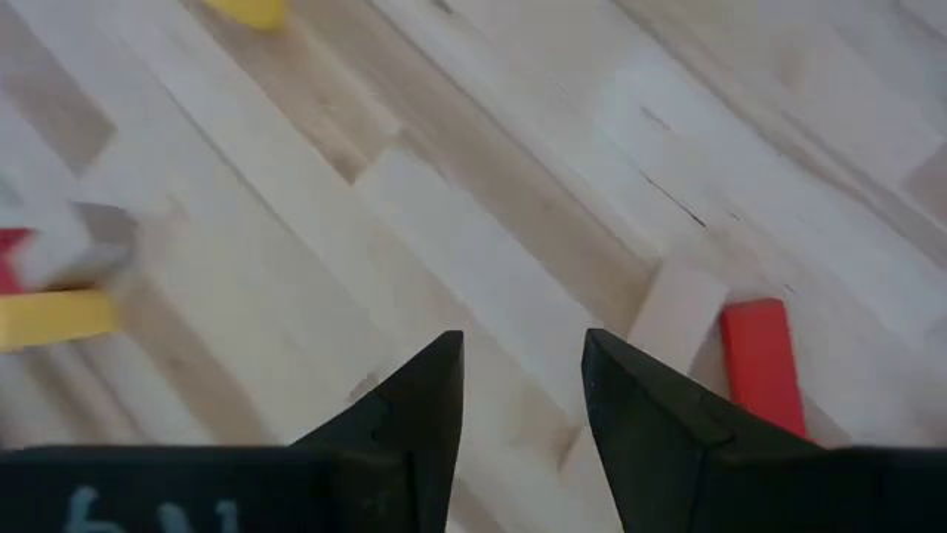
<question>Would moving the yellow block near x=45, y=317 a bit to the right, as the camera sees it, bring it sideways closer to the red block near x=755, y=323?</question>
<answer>Yes</answer>
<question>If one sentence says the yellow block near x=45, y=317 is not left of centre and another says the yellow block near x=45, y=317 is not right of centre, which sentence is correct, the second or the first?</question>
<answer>The second</answer>
